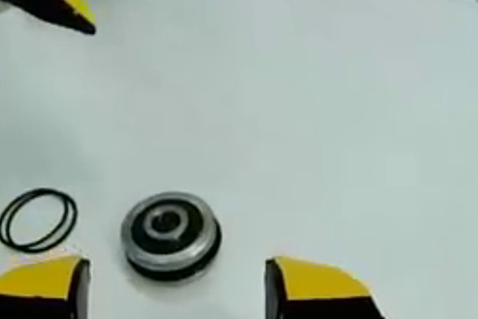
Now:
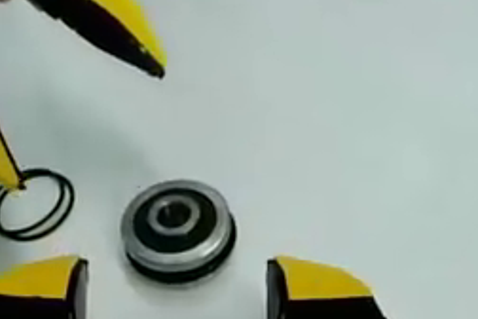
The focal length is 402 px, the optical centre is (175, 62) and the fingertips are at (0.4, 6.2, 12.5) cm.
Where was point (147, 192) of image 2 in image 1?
[142, 203]
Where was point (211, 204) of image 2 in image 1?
[198, 211]
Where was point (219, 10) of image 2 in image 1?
[201, 30]
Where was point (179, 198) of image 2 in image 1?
[170, 208]
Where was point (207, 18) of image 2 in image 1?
[190, 38]
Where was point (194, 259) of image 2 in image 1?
[185, 259]
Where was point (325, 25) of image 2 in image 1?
[302, 40]
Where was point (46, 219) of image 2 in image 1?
[53, 233]
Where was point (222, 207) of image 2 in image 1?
[208, 214]
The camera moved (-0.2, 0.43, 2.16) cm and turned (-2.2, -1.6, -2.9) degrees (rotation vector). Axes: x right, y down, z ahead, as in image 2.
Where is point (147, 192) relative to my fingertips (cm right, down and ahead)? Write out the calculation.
In image 1: (142, 203)
Lens distortion: small
Corrected for the turn = (142, 203) rotated by (2.2, 1.6, 2.9) degrees = (147, 184)
Shift in y = 184 − 192 = -8 px, too small to triangulate
Depth by eye ≈ 15.8 cm
Right of the camera ≈ -1.2 cm
Down from the camera ≈ 5.3 cm
From the fingertips = (right, down, depth) − fingertips = (-1.2, 5.3, 15.8) − (0.4, 6.2, 12.5) = (-1.6, -0.9, 3.3) cm
Between the fingers? no
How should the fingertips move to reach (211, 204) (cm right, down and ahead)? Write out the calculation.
In image 1: (198, 211)
Lens distortion: too large to triangulate
Depth by eye ≈ 14.6 cm
Right of the camera ≈ 1.4 cm
Down from the camera ≈ 5.4 cm
From the fingertips = (right, down, depth) − fingertips = (1.4, 5.4, 14.6) − (0.4, 6.2, 12.5) = (1.0, -0.8, 2.1) cm
Between the fingers? no
